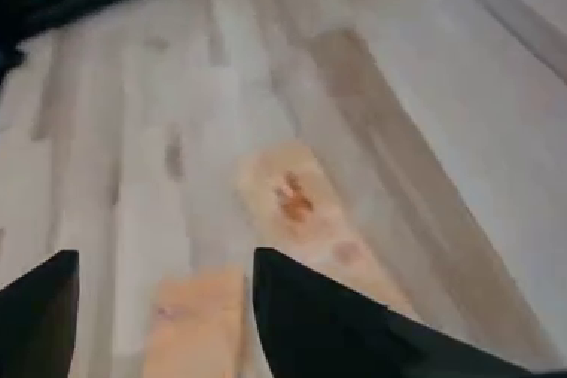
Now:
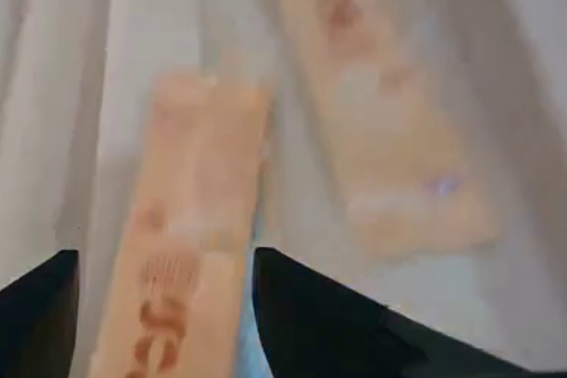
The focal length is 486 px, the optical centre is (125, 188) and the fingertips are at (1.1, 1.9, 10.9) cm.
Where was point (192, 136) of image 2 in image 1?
[183, 332]
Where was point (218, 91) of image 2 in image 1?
[204, 287]
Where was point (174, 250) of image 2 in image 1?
out of view
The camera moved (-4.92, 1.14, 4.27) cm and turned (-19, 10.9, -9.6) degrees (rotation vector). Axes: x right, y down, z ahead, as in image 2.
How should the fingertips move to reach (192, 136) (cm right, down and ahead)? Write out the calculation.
Match in image 1: (183, 332)
Lens distortion: small
With the camera's turn undone = (183, 332) rotated by (19, -10.9, 9.6) degrees = (79, 167)
Disparity in x = 79 - 192 = -113 px
Pixels from centre = 79 - 125 = -46 px
Depth = (focal length * move right - pixels from centre * move ahead) / disparity = (486 * (-4.92) - (-46) * 4.27) / (-113) = (-2391.12 - (-196.42)) / (-113) = -2194.7 / (-113) = 19.4 cm
Right of the camera = (x - centre x) * depth / focal length = (192 - 125) * 19.4 / 486 = 2.7 cm
Down from the camera = (y - centre y) * depth / focal length = (136 - 188) * 19.4 / 486 = -2.1 cm
Offset = (right, down, depth) - fingertips = (2.7, -2.1, 19.4) - (1.1, 1.9, 10.9) = (1.6, -4.0, 8.5) cm
If I closed now, would that point be between the fingertips? no
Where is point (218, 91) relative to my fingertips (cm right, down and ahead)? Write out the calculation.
Match in image 1: (204, 287)
Lens distortion: small
With the camera's turn undone = (204, 287) rotated by (19, -10.9, 9.6) degrees = (106, 128)
Disparity in x = 106 - 218 = -112 px
Pixels from centre = 106 - 125 = -19 px
Depth = (focal length * move right - pixels from centre * move ahead) / disparity = (486 * (-4.92) - (-19) * 4.27) / (-112) = (-2391.12 - (-81.13)) / (-112) = -2309.99 / (-112) = 20.6 cm
Right of the camera = (x - centre x) * depth / focal length = (218 - 125) * 20.6 / 486 = 3.9 cm
Down from the camera = (y - centre y) * depth / focal length = (91 - 188) * 20.6 / 486 = -4.1 cm
Offset = (right, down, depth) - fingertips = (3.9, -4.1, 20.6) - (1.1, 1.9, 10.9) = (2.8, -6.0, 9.7) cm
If I closed now, would that point be between the fingertips? no
